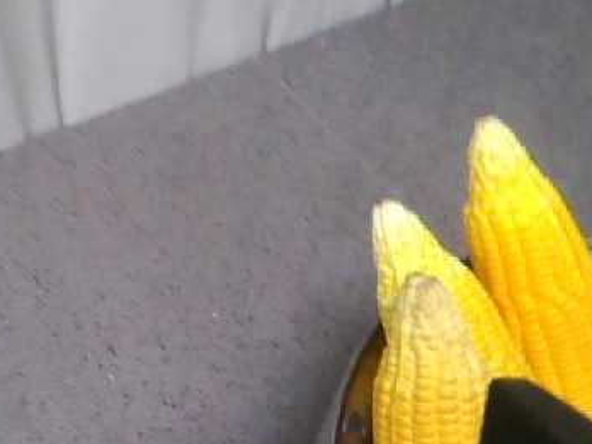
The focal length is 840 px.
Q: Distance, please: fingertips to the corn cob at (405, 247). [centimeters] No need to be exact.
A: ~21 centimetres
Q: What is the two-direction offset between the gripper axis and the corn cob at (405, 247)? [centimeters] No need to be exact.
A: right by 8 centimetres, down by 5 centimetres
